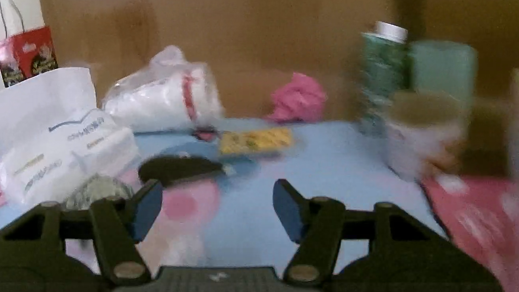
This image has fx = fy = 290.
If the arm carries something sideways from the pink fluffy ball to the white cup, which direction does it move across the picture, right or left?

right

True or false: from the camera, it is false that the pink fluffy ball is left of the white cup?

false

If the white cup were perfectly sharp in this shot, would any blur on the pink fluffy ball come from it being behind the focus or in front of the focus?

behind the focus

